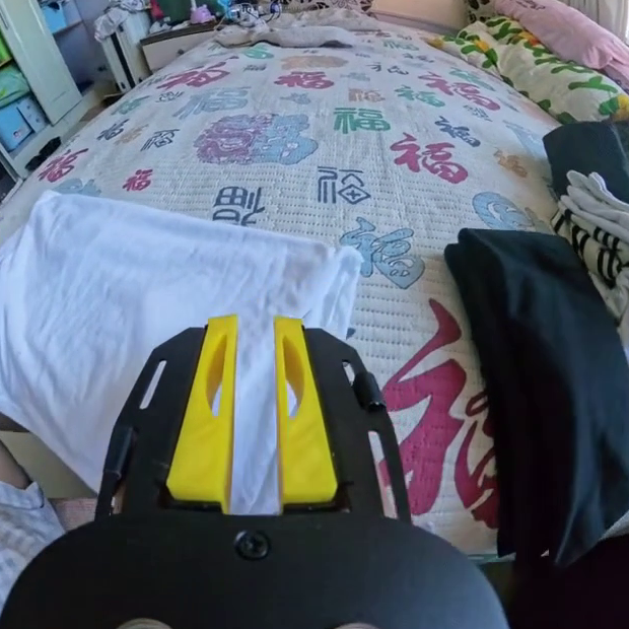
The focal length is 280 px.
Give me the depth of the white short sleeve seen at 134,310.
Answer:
216 millimetres
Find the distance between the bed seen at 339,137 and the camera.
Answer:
367 millimetres
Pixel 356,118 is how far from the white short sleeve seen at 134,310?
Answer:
427 millimetres
